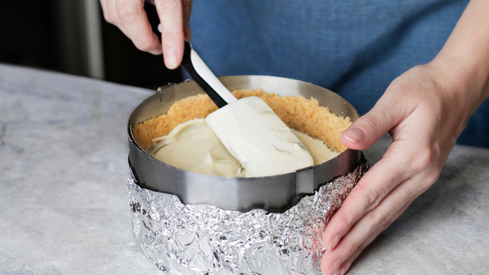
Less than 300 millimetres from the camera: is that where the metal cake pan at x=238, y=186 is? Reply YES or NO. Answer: NO
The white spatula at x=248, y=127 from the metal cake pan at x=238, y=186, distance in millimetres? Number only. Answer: 90
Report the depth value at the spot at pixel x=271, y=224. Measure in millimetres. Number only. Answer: 535
